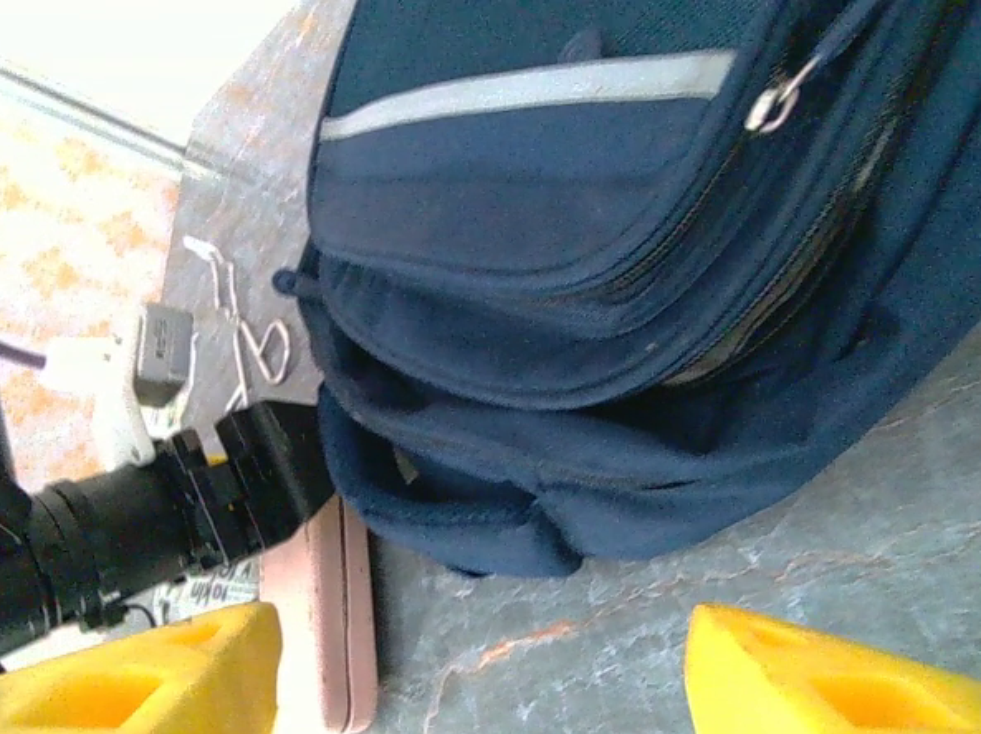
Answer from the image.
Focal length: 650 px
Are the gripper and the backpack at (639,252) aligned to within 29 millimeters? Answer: no
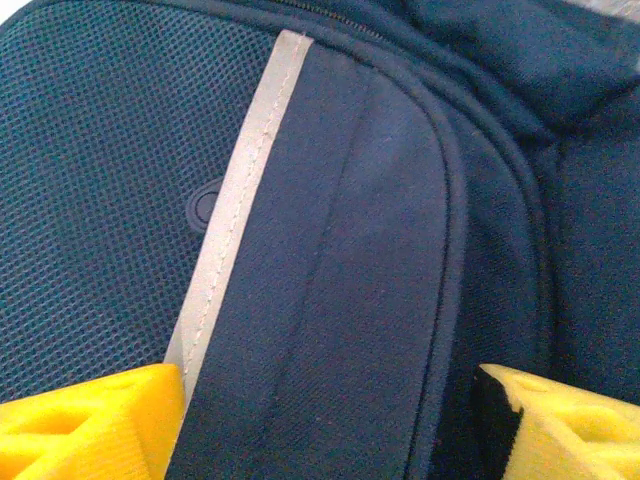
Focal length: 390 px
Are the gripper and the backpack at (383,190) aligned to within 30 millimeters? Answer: no
